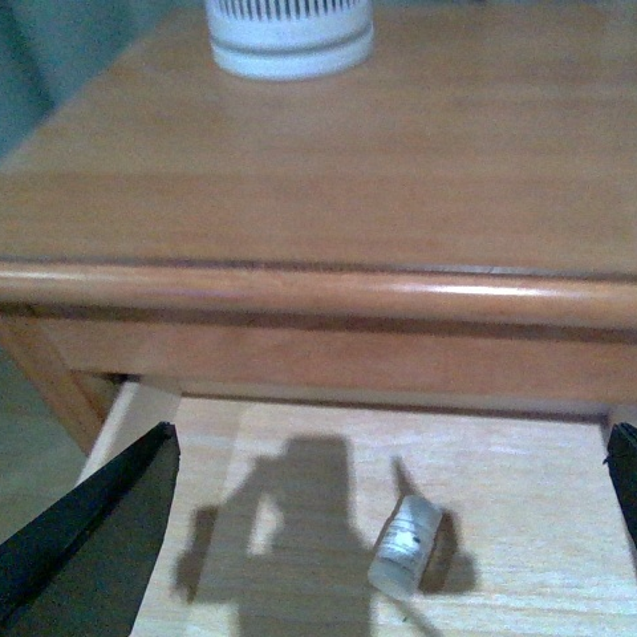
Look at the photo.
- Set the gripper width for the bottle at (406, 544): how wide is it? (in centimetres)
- 3.2 centimetres
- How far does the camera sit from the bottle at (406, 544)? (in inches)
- 12.3 inches
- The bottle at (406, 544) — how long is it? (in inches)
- 2.4 inches
